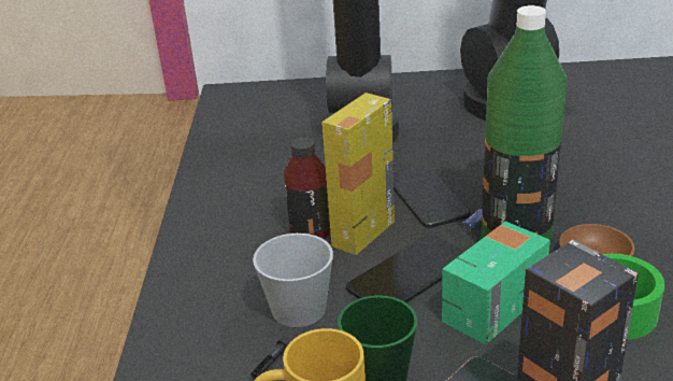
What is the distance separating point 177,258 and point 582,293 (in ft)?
1.897

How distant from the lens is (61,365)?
7.215 ft

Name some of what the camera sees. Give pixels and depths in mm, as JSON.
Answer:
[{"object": "box", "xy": [359, 171], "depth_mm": 1033}, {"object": "cup", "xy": [382, 329], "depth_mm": 895}]

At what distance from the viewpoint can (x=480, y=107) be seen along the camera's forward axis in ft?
4.496

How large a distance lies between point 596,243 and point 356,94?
0.422 m

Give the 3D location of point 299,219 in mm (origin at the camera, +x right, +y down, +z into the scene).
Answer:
(-49, 37, 1097)

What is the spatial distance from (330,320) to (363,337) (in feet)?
0.299

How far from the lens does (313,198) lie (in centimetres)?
107.9

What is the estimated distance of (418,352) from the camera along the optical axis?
0.923 m

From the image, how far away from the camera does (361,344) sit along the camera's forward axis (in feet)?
2.686

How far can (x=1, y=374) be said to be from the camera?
2185 millimetres

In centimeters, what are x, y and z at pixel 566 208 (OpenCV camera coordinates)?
(31.3, 2.4, 114.7)

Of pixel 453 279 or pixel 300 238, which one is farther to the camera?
pixel 300 238

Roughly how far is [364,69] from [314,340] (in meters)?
0.549

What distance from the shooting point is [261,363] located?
0.905 metres

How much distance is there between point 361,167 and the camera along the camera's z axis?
40.72 inches
